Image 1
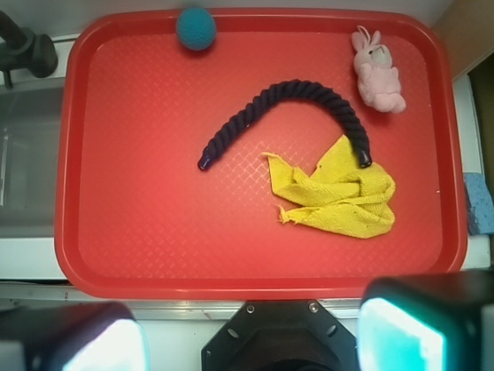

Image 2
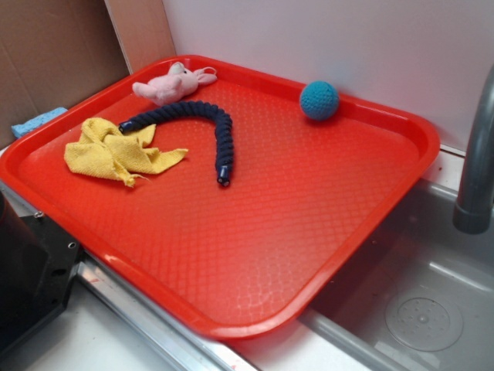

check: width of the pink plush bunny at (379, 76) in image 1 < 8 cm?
Yes
